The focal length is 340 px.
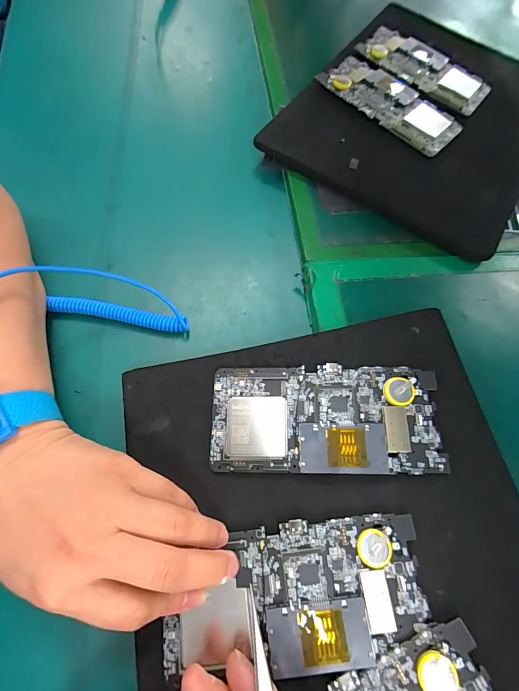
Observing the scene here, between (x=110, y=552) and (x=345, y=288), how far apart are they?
243 millimetres

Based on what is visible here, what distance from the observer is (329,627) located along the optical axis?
0.195 m

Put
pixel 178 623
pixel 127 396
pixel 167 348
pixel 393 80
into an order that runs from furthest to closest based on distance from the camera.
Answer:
pixel 393 80 → pixel 167 348 → pixel 127 396 → pixel 178 623

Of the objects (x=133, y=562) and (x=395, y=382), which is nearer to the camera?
(x=133, y=562)

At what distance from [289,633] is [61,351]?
0.259m

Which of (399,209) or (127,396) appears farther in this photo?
(399,209)

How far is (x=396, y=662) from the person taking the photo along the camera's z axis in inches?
7.36

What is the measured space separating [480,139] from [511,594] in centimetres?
40.3

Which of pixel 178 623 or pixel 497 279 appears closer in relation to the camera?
pixel 178 623

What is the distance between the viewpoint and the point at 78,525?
0.533 ft

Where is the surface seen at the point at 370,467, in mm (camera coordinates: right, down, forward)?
(72, 79, 222)

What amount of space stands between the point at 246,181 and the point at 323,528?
33.1cm

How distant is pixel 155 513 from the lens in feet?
0.582

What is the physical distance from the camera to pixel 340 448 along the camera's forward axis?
8.98 inches

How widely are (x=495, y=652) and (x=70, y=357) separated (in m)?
0.345

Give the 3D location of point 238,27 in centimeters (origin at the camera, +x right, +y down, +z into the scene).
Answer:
(-2.5, -38.6, 41.6)

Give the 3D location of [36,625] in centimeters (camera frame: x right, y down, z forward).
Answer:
(-13.2, 16.7, 20.4)

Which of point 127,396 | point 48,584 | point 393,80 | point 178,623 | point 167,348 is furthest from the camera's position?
point 393,80

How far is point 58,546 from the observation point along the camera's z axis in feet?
0.520

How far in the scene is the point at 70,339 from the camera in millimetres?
285

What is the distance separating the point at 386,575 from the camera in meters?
0.203

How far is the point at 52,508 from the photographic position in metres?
0.165

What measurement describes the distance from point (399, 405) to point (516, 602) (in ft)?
0.408
